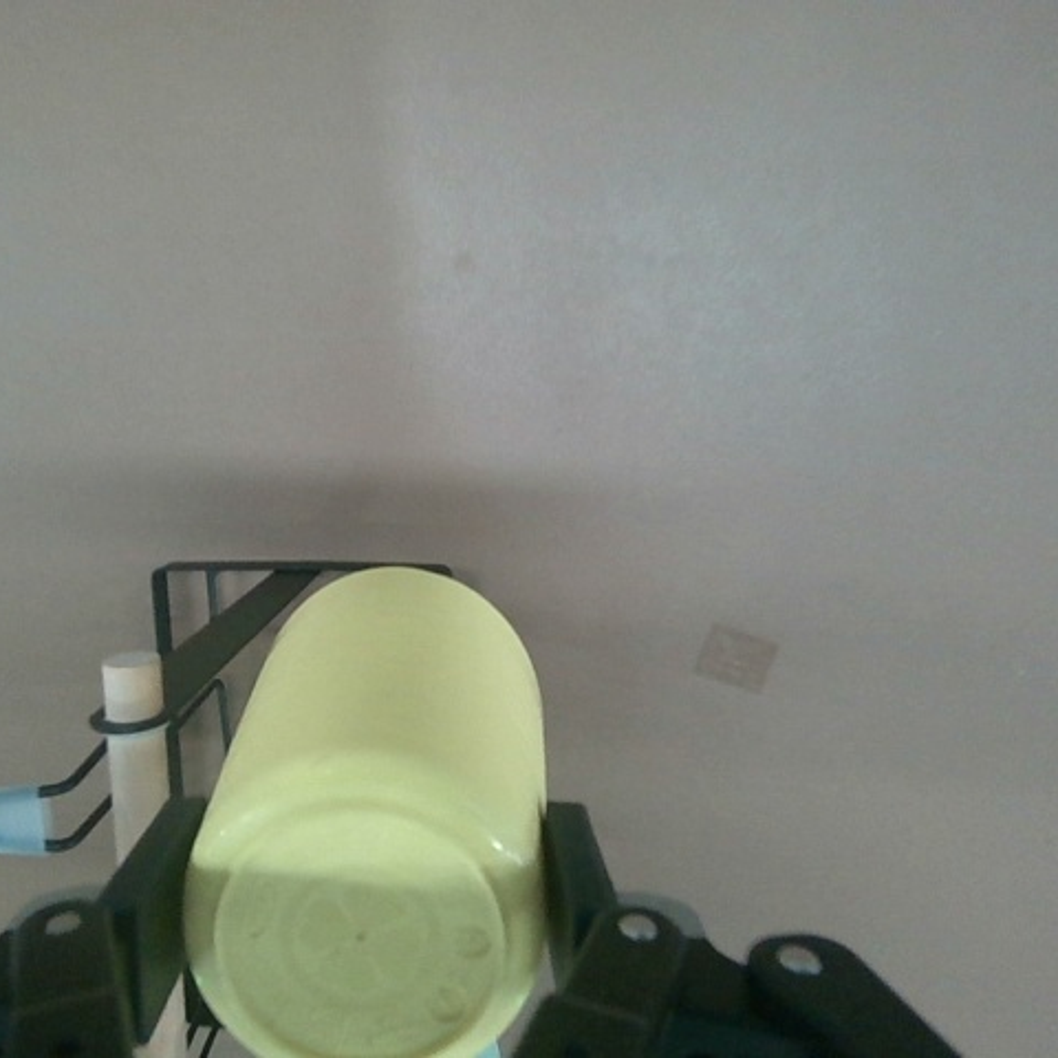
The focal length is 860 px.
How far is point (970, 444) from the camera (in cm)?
33.8
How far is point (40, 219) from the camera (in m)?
0.361
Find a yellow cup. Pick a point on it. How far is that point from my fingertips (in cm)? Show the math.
Where the fingertips would meet: pixel (381, 843), depth ≈ 16.4 cm
Yellow cup: pixel (366, 902), depth ≈ 12.7 cm
Forward = object depth − fingertip depth = 12.7 − 16.4 = -3.7 cm
Right of the fingertips ≈ 0.0 cm
Down from the fingertips ≈ -0.4 cm
Straight-line distance = √(forward² + right² + down²) = √((-3.7)² + 0.0² + (-0.4)²) = 3.7 cm
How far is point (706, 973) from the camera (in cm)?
11.0
